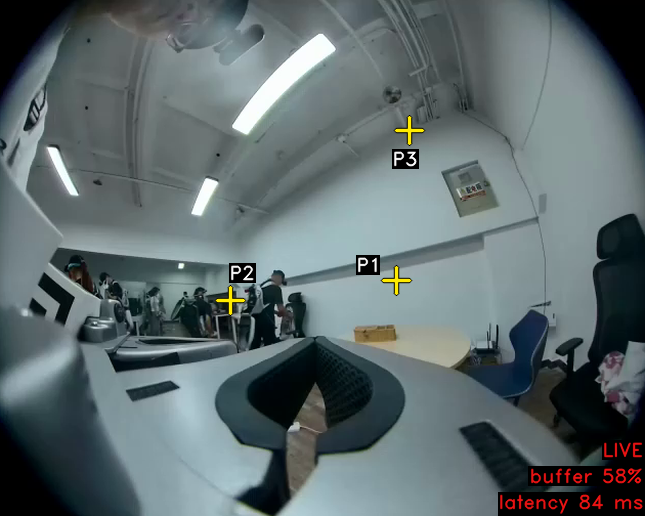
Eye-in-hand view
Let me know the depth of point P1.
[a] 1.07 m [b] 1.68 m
b
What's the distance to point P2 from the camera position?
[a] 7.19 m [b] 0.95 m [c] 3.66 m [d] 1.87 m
c
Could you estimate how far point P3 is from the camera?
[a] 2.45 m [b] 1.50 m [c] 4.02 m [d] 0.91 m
b
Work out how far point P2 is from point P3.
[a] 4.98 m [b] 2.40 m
a
